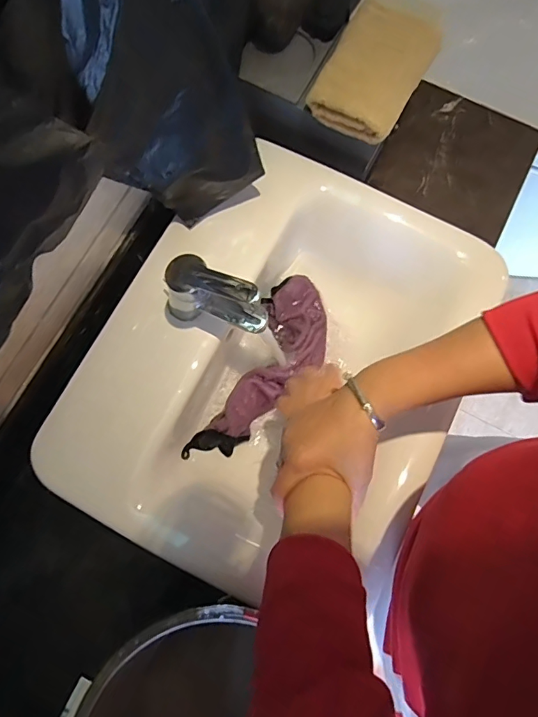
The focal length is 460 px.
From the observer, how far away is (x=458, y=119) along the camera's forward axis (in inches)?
31.01

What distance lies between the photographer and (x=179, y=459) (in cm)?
59.6

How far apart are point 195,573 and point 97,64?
0.500 meters

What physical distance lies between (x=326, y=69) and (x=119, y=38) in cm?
32.0

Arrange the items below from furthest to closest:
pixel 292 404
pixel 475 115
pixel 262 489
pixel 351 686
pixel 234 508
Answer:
pixel 475 115, pixel 262 489, pixel 234 508, pixel 292 404, pixel 351 686

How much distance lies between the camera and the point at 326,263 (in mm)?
676

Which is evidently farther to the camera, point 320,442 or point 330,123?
point 330,123

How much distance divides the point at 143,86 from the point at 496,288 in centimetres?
49.3

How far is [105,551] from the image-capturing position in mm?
614

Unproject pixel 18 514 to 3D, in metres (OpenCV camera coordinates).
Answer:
(-0.327, 0.204, 0.594)

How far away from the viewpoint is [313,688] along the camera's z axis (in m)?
0.258

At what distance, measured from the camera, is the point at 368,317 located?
2.232 feet

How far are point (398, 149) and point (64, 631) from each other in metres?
0.861

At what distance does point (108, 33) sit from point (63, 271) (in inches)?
10.31

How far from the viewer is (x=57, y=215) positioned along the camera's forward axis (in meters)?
0.386

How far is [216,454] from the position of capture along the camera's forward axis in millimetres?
624

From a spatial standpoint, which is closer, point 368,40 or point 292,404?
point 292,404

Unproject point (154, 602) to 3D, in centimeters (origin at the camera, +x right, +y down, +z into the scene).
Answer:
(-15.0, 32.1, 59.9)

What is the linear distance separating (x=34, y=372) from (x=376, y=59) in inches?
23.35

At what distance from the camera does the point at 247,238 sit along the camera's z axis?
2.312ft

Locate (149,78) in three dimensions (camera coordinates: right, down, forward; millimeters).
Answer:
(-106, -248, 403)

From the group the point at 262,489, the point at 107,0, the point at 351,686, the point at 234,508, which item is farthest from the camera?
the point at 262,489

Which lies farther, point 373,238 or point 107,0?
point 373,238
